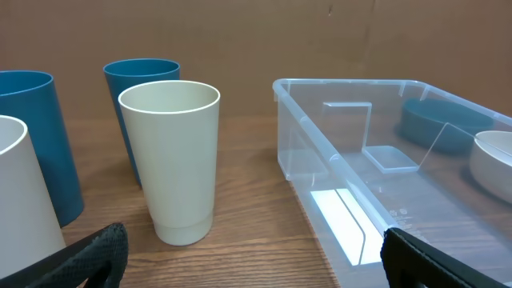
What is the lateral distance, with direction, from the gripper tips to the container @ 374,163?
208 mm to the right
How far from the tips of my gripper is the blue cup @ 150,67?
321 mm
How much approach distance remains between the fingertips and the white bowl @ 491,152?
228 mm
Relative to the hand, does the white bowl @ 491,152 fall on the left or right?
right
Quick check: fingertips to the container @ 374,163, along the approach axis, how far?
329 mm
